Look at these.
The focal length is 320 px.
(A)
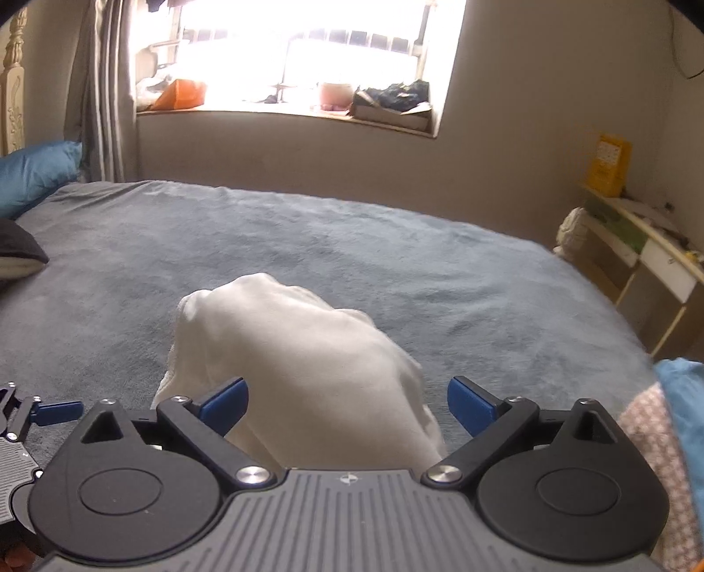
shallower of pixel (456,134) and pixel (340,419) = Pixel (340,419).
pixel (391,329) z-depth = 38.1 cm.
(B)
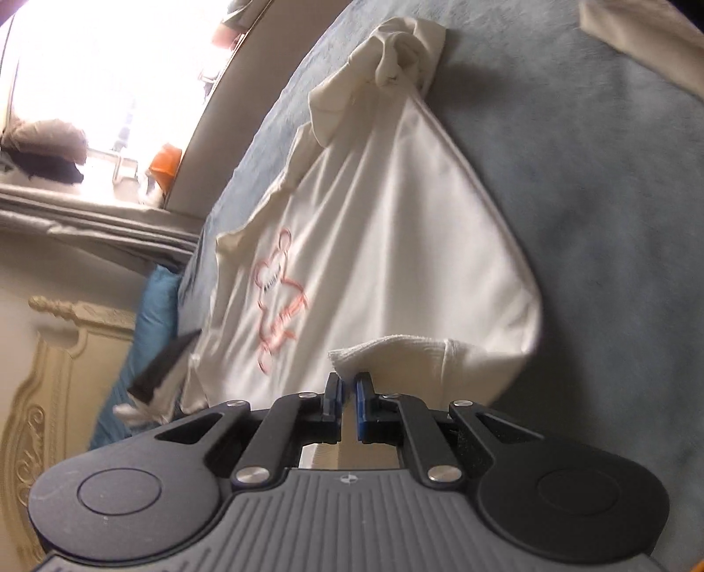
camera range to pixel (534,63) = 16.3 cm.
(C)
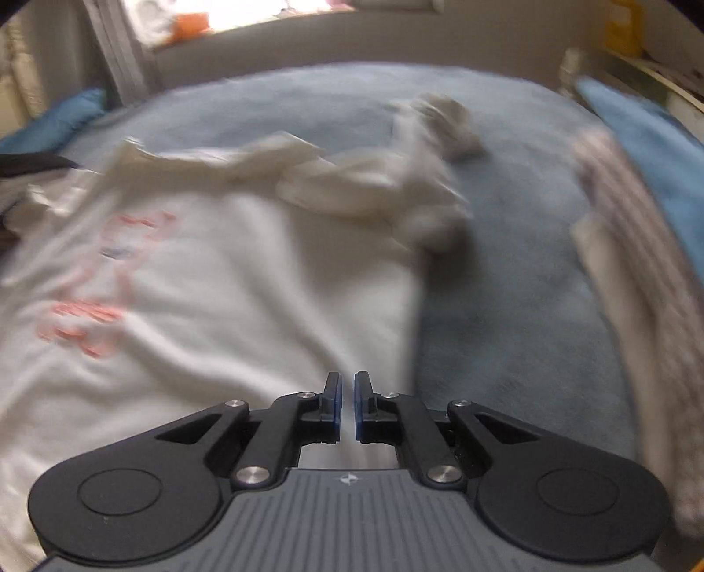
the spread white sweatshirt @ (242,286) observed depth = 22.1 cm.
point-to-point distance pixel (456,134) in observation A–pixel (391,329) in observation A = 107.6 cm.
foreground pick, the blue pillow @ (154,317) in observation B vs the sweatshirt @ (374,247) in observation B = The sweatshirt.
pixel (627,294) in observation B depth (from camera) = 11.4 cm.
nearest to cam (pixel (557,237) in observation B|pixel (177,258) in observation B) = Pixel (557,237) in observation B.
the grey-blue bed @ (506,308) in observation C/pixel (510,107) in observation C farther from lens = Pixel (510,107) in observation C.
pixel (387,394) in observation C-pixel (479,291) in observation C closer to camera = Pixel (387,394) in observation C.
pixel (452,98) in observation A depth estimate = 104.7 cm.
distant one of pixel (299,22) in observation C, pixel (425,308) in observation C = Pixel (299,22) in observation C.
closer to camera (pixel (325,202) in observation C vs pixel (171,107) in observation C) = Pixel (325,202) in observation C.
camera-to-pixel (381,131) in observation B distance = 27.5 cm.
